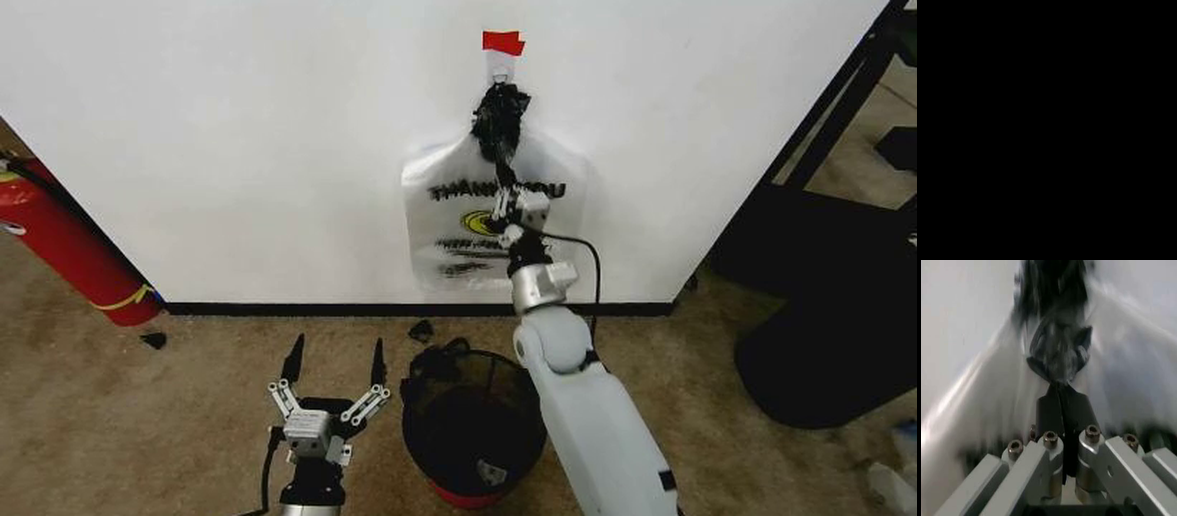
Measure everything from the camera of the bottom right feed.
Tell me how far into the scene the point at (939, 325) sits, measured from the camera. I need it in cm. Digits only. 24.3
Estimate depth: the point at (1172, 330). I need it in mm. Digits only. 157
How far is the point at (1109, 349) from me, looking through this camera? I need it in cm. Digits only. 16.3
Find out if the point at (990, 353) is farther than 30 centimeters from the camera no
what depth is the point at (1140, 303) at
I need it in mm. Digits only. 172
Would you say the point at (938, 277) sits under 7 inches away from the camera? no
